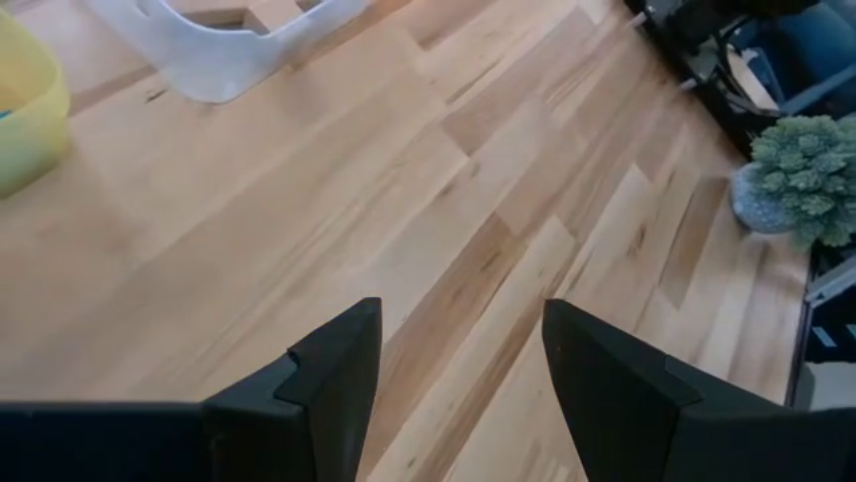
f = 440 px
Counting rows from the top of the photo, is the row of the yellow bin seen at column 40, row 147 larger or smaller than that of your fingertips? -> The row number is smaller for the yellow bin seen at column 40, row 147.
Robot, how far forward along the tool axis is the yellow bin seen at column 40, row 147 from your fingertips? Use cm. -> About 10.5 cm, forward only.
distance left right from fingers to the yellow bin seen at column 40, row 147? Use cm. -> I'd say 19.2 cm left.
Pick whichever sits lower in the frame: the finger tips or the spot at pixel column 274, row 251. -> The finger tips are lower in the frame.
